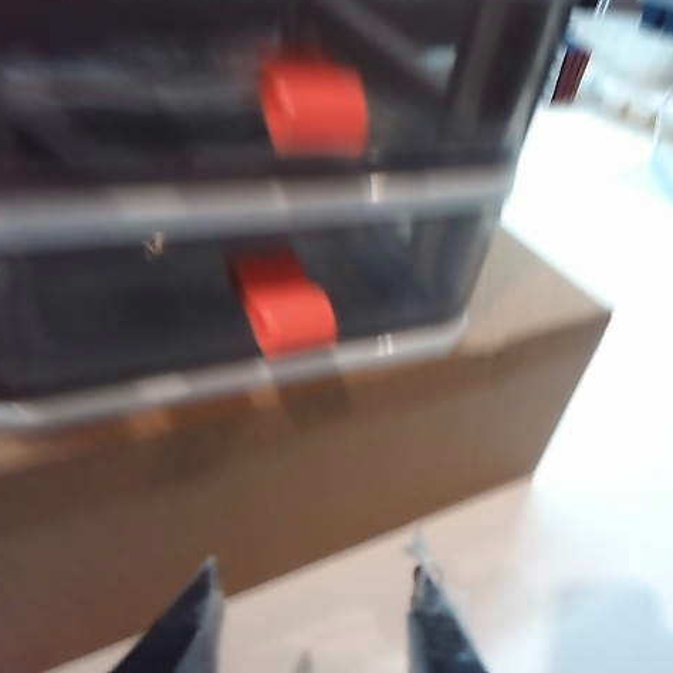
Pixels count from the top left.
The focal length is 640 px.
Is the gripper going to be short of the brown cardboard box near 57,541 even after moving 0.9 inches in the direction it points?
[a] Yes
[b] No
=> a
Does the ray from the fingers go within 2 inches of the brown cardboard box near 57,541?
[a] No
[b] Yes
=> a
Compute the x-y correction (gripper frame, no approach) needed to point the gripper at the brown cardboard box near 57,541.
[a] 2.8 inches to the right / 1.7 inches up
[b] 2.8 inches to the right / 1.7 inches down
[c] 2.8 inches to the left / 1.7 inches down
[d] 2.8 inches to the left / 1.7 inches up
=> c
